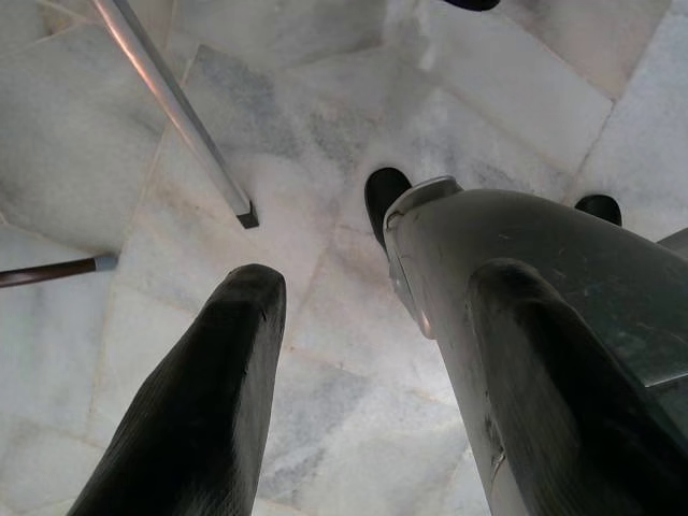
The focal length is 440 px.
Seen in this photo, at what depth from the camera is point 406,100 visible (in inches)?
22.68

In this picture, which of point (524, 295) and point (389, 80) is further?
point (389, 80)

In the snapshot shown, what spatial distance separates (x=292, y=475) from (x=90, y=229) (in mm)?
473

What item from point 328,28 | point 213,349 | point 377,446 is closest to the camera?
point 213,349

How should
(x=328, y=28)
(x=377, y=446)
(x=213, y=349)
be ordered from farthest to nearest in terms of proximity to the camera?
(x=377, y=446) → (x=328, y=28) → (x=213, y=349)

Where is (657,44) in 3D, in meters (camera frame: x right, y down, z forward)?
(0.406, -0.272, 0.569)

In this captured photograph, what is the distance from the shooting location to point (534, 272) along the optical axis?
92mm

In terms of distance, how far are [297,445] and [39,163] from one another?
54.7cm

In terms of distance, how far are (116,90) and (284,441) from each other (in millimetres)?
551

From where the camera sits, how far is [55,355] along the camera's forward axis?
65.1 cm

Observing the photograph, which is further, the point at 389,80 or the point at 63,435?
the point at 63,435

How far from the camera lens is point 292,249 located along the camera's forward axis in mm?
620

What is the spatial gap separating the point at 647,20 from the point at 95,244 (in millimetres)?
805

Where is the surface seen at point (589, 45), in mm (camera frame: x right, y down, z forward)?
(318, -271, 568)

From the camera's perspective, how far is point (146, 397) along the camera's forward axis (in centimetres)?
6.0

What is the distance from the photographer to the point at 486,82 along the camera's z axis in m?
0.572

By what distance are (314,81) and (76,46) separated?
312 mm

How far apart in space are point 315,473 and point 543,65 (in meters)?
0.670

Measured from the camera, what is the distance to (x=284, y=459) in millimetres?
668

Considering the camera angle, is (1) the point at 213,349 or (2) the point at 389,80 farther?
(2) the point at 389,80

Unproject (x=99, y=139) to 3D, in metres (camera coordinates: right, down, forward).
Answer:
(-0.335, -0.155, 0.592)

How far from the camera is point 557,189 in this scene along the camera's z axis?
59.4 centimetres

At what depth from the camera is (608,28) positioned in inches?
22.28
